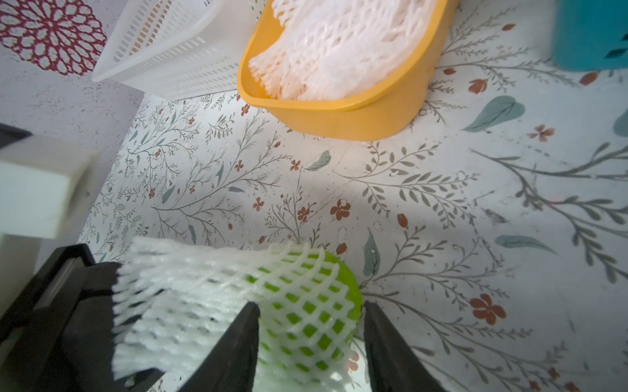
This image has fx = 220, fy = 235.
<question>Is my end effector aligned on the yellow tray located at [369, 116] inside 5 cm? (Y/N)</question>
<answer>N.</answer>
<question>is the white perforated basket located at [175, 45] left of the jaws
(Y/N)</question>
<answer>Y.</answer>
<question>How far does the arm still need to advance before the fingertips are even with the white perforated basket located at [175, 45]?</question>
<answer>About 17.5 cm.</answer>
